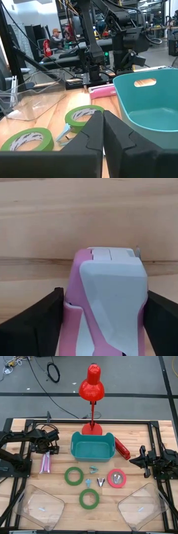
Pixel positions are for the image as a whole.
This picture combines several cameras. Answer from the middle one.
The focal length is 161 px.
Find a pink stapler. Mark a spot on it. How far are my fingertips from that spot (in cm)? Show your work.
Where the fingertips would meet: at (102, 296), depth ≈ 11.0 cm
Pink stapler: at (108, 296), depth ≈ 8.1 cm
Forward = object depth - fingertip depth = 8.1 - 11.0 = -2.9 cm
Right of the fingertips ≈ 0.1 cm
Down from the fingertips ≈ -0.5 cm
Distance = √(forward² + right² + down²) = √((-2.9)² + 0.1² + (-0.5)²) = 2.9 cm
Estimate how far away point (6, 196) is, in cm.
9.5
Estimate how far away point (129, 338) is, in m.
0.087
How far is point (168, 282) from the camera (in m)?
0.115
